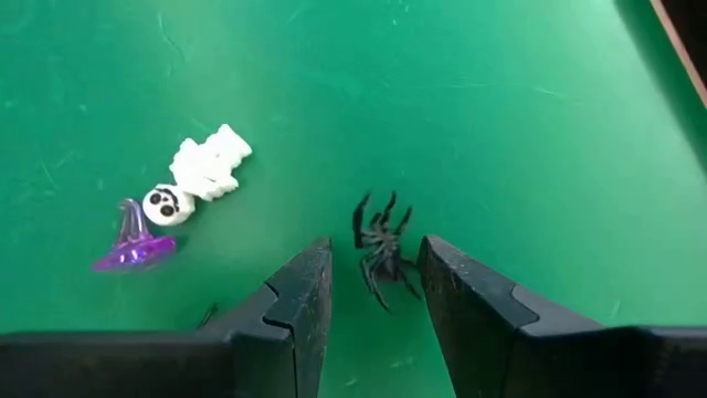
the small black plastic spider at pixel (383,249) camera distance	4 in.
depth reading for pixel (135,253)	4 in.
depth to pixel (30,101)	5 in.
measured distance the small black plastic spider at pixel (383,249) to the small translucent purple witch hat at pixel (136,242)	3 in.
pixel (133,150) to pixel (333,67) straight line	3 in.
viewer distance to the small translucent purple witch hat at pixel (136,242)	4 in.
